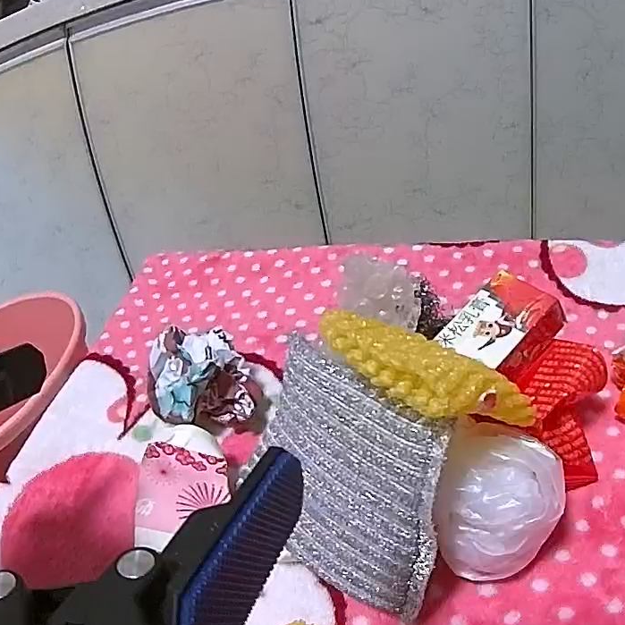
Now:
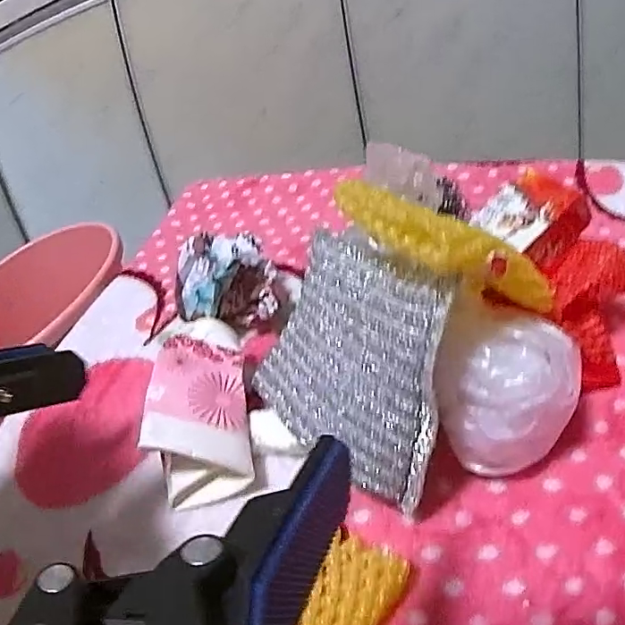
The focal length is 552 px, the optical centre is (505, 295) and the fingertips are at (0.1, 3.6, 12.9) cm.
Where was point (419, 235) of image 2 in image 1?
[415, 381]
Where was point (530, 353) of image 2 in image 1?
[518, 473]
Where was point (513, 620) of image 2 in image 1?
out of view
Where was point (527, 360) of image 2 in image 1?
[515, 481]
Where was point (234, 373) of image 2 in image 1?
[219, 482]
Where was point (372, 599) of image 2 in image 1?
out of view
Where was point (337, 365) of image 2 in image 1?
[328, 487]
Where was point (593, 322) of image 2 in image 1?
[570, 425]
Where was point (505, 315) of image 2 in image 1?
[490, 432]
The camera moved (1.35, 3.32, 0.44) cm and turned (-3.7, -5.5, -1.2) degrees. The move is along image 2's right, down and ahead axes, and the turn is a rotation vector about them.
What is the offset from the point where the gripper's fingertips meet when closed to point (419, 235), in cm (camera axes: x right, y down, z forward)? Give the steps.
Match in image 1: (415, 381)
Lens distortion: small
Without the rotation = (415, 381) rotated by (3.7, 5.5, 1.2) degrees = (468, 343)
Shift in y = 343 − 235 = 108 px
Pixels from centre = 343 − 295 = 48 px
Depth = (focal length × move down − pixels from centre × move ahead) ÷ shift = (552 × 3.32 − 48 × 0.44) ÷ 108 = (1832.64 − 21.12) ÷ 108 = 1811.52 ÷ 108 = 16.8 cm
Right of the camera = (x − centre x) × depth ÷ focal length = (419 − 505) × 16.8 ÷ 552 = -2.6 cm
Down from the camera = (y − centre y) × depth ÷ focal length = (235 − 295) × 16.8 ÷ 552 = -1.8 cm
From the fingertips = (right, down, depth) − fingertips = (-2.6, -1.8, 16.8) − (0.1, 3.6, 12.9) = (-2.7, -5.4, 3.9) cm
Between the fingers? no
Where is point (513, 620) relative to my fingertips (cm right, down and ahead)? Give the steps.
Match in image 1: out of view, so can't triangulate
Estimated depth ≈ 16.3 cm
Right of the camera ≈ 0.3 cm
Down from the camera ≈ 10.9 cm
From the fingertips = (right, down, depth) − fingertips = (0.3, 10.9, 16.3) − (0.1, 3.6, 12.9) = (0.2, 7.3, 3.4) cm
Between the fingers? no
